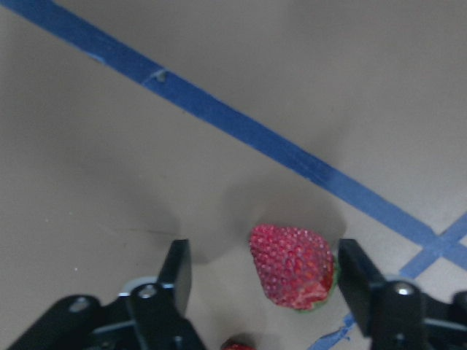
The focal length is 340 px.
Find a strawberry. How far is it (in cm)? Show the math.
Pixel: (294, 259)
Endpoints: (254, 264), (333, 272)
Size in the image = √((333 − 254)² + (272 − 264)²) = 79 px
Real size ≈ 3.1 cm
Distance from the camera = focal length × real size ÷ size in the image = 340 × 3.1 ÷ 79 = 13.3 cm
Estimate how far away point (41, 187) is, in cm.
14.0
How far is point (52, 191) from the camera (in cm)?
14.1
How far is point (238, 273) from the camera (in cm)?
16.0
